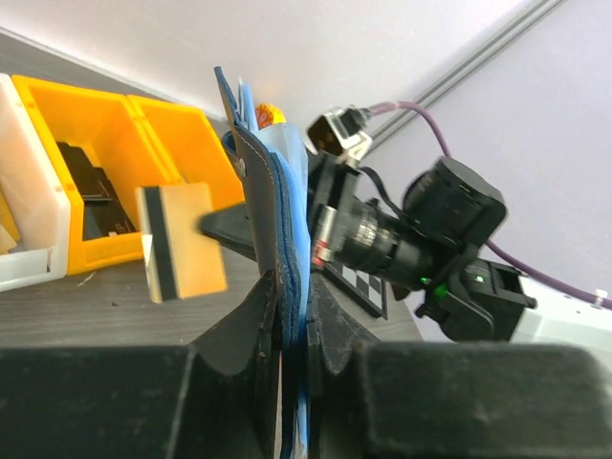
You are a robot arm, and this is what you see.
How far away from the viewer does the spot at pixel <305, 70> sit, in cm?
About 75.9 cm.
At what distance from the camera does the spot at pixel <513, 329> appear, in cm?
About 34.2 cm.
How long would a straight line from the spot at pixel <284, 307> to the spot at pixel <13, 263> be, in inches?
About 11.6 in.
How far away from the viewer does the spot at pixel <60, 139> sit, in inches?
About 17.3 in.
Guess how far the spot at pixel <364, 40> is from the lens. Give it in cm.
About 74.9 cm.
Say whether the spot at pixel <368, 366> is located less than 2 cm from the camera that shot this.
No.
